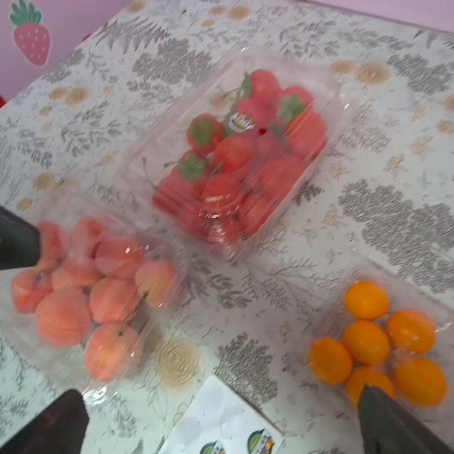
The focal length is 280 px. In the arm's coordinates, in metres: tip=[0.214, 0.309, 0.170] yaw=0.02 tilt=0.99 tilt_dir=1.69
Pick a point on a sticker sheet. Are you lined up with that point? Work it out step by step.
Sticker sheet: at (221, 446)
Spot straight below the gripper: (249, 415)
Error right in the image ≈ -0.023 m
Error up in the image ≈ -0.020 m
Image right, in the arm's axes = (cos(yaw), sin(yaw)) = (cos(0.02), sin(0.02)) = (1.000, 0.020)
Image up, in the arm's axes = (-sin(yaw), cos(yaw)) = (-0.020, 1.000)
Move = error right × image right + error up × image up = -0.023 × (1.000, 0.020) + (-0.020) × (-0.020, 1.000) = (-0.023, -0.020) m
Goal = tip + move = (0.214, 0.309) + (-0.023, -0.020) = (0.191, 0.289) m
Distance to move = √((-0.023)² + (-0.020)²) = 0.030 m
Lined up (within 0.02 m)? 0.030 ≥ 0.02, so no
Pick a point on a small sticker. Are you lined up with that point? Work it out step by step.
Small sticker: at (260, 441)
Spot straight below the gripper: (249, 415)
Error right in the image ≈ 0.008 m
Error up in the image ≈ -0.016 m
Image right, in the arm's axes = (cos(yaw), sin(yaw)) = (cos(0.02), sin(0.02)) = (1.000, 0.020)
Image up, in the arm's axes = (-sin(yaw), cos(yaw)) = (-0.020, 1.000)
Move = error right × image right + error up × image up = 0.008 × (1.000, 0.020) + (-0.016) × (-0.020, 1.000) = (0.008, -0.016) m
Goal = tip + move = (0.214, 0.309) + (0.008, -0.016) = (0.222, 0.293) m
Distance to move = √(0.008² + (-0.016)²) = 0.018 m
Lined up (within 0.02 m)? 0.018 < 0.02, so yes
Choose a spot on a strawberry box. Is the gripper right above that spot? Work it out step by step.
Strawberry box: at (218, 166)
Spot straight below the gripper: (249, 415)
Error right in the image ≈ -0.019 m
Error up in the image ≈ 0.194 m
Image right, in the arm's axes = (cos(yaw), sin(yaw)) = (cos(0.02), sin(0.02)) = (1.000, 0.020)
Image up, in the arm's axes = (-sin(yaw), cos(yaw)) = (-0.020, 1.000)
Move = error right × image right + error up × image up = -0.019 × (1.000, 0.020) + 0.194 × (-0.020, 1.000) = (-0.023, 0.194) m
Goal = tip + move = (0.214, 0.309) + (-0.023, 0.194) = (0.191, 0.503) m
Distance to move = √((-0.023)² + 0.194²) = 0.195 m
Lined up (within 0.02 m)? 0.195 ≥ 0.02, so no
